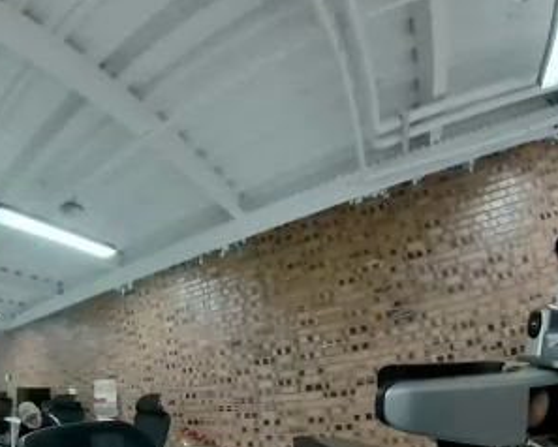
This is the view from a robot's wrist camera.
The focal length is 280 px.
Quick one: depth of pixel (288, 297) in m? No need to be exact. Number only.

2.4

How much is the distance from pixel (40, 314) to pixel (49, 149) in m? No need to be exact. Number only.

3.5

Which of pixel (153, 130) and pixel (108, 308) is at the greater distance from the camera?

pixel (108, 308)

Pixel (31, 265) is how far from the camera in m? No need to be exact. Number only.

2.8

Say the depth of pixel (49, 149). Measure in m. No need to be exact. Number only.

1.7

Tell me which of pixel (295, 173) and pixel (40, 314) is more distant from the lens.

pixel (40, 314)

